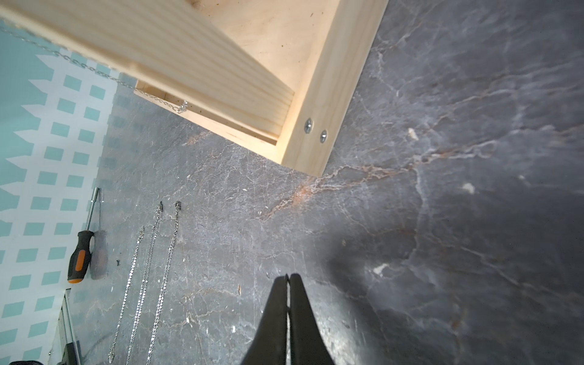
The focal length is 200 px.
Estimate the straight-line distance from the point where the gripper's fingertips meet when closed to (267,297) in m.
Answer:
0.046

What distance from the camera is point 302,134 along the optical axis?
9.7 cm

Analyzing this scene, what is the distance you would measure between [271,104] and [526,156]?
0.095 meters

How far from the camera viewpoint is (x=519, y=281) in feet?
0.225

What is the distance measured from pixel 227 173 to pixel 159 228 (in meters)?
0.140

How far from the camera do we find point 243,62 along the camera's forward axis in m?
0.074

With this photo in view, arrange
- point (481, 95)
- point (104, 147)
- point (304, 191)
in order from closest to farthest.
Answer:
1. point (481, 95)
2. point (304, 191)
3. point (104, 147)

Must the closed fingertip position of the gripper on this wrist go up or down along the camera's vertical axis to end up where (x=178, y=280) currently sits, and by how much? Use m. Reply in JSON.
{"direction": "down", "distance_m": 0.046}

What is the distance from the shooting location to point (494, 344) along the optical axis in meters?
0.070

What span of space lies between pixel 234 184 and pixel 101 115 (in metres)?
0.674

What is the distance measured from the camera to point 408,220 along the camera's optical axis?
0.091 metres

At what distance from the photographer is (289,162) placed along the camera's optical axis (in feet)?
0.318

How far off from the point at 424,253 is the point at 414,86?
0.072 meters

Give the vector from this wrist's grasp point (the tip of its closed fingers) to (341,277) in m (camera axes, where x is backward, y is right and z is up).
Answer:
(-0.010, 0.027, 0.002)

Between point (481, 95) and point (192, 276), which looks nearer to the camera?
point (481, 95)

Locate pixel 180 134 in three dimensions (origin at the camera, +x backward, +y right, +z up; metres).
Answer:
(-0.257, -0.134, 0.048)

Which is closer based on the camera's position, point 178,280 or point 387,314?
point 387,314

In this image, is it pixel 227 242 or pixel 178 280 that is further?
pixel 178 280

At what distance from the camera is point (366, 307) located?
9.6 centimetres

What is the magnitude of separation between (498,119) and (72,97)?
82.7 cm

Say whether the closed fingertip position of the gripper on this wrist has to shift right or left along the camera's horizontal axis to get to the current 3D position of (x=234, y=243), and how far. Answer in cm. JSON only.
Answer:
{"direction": "left", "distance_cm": 4.2}

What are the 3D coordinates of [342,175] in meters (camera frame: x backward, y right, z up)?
(-0.114, 0.031, 0.000)

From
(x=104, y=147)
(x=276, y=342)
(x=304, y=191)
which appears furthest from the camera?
(x=104, y=147)

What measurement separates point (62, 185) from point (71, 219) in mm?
89

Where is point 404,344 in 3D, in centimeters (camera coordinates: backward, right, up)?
(-8.5, 4.9, -6.5)

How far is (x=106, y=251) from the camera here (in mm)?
376

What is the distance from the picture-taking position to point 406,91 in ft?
0.329
